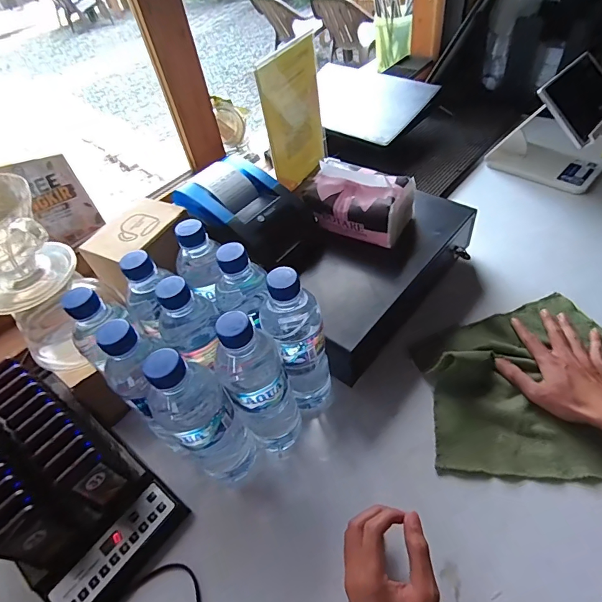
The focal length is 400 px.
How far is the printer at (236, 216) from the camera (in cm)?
57.5
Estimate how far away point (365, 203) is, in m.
0.551
